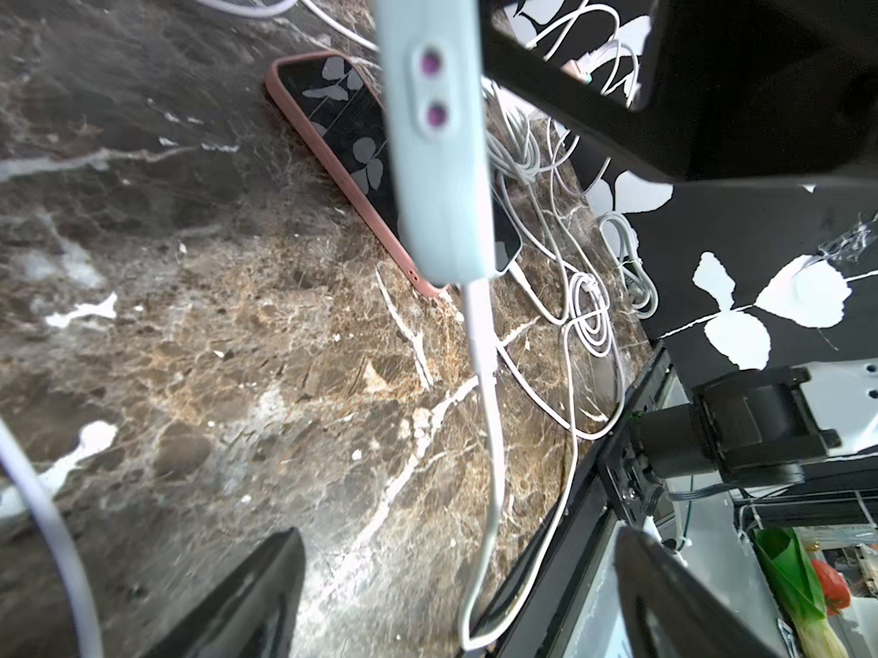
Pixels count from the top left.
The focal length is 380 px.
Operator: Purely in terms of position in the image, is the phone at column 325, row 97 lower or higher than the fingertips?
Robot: Higher.
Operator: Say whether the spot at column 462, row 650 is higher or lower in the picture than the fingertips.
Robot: Lower.
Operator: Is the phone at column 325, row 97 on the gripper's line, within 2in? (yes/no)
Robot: No.
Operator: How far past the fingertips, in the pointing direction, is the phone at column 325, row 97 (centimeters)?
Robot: 19.3cm.
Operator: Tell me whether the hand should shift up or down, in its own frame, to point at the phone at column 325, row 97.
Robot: Up.
